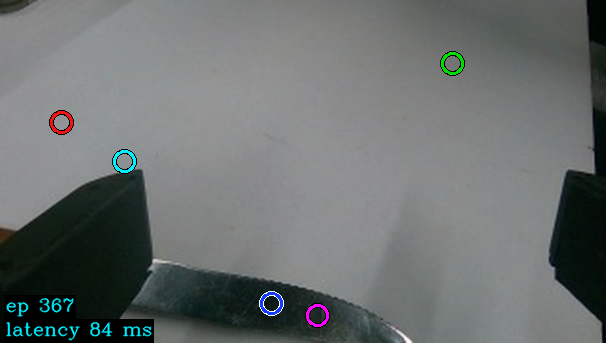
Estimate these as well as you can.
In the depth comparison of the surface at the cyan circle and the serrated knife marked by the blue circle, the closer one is the serrated knife marked by the blue circle.
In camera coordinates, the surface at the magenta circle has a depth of 125 mm.
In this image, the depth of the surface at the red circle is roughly 153 mm.
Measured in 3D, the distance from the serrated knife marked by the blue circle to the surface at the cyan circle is 73 mm.
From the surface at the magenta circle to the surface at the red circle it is 115 mm.
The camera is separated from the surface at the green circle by 215 mm.
